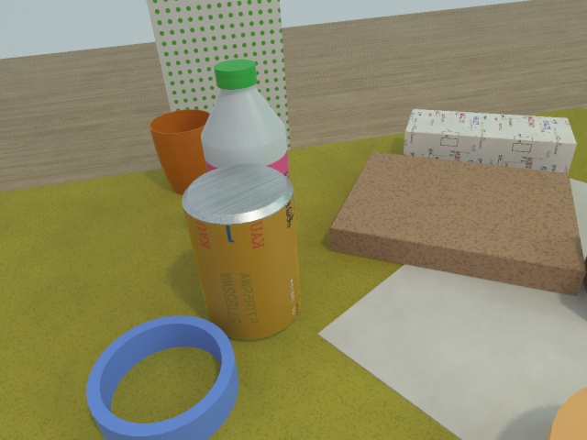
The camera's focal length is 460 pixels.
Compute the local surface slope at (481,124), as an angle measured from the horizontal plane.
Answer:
0 deg.
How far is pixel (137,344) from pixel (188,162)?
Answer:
22.2 centimeters.
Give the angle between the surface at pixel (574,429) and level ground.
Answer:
0 deg.
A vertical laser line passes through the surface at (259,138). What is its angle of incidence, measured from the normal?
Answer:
59 deg.
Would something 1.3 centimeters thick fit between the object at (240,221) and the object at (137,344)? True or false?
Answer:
False.
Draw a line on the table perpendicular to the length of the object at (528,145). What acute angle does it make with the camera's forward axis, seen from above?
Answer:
19 deg.
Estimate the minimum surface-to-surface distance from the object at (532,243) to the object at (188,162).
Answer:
15.8 centimeters.
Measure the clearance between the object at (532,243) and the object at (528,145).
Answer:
1.2 centimeters.
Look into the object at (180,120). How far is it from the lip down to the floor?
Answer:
7.7 centimeters.
